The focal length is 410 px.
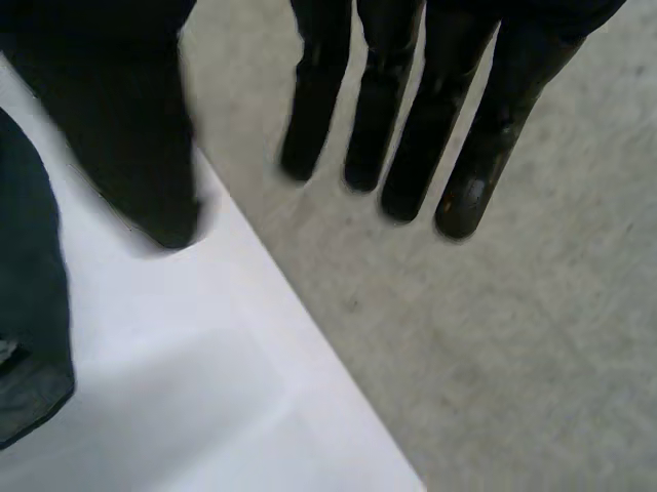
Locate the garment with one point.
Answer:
(26, 308)

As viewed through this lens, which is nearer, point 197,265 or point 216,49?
point 197,265

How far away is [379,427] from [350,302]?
19.9cm

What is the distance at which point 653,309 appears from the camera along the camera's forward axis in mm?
507

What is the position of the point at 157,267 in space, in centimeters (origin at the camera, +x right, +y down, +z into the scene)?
(-19.3, 2.8, 46.6)

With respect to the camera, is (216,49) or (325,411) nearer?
(325,411)

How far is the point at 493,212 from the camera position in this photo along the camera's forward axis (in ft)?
1.893

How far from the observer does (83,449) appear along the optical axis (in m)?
0.285

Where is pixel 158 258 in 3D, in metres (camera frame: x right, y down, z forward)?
(-0.196, 0.019, 0.476)

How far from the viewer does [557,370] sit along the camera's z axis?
1.804 ft

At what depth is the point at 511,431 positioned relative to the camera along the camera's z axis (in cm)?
57.4

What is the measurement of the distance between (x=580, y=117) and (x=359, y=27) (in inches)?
13.95

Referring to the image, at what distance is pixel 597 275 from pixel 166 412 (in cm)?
54.0

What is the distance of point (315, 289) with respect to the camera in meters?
0.687

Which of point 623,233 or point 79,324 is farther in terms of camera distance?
point 623,233

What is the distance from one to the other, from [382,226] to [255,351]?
276 millimetres

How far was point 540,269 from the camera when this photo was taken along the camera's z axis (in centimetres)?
55.5

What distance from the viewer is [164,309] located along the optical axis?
0.433m
